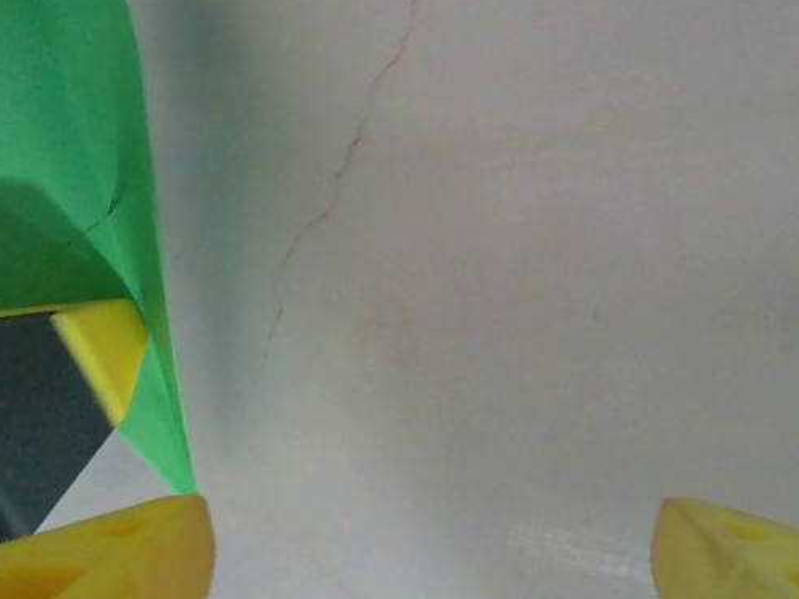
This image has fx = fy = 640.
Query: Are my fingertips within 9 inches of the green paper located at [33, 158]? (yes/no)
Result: yes
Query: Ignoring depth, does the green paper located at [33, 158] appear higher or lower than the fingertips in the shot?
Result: higher
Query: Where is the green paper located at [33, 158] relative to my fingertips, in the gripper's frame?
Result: left 4.5 inches, up 1.1 inches, forward 4.3 inches
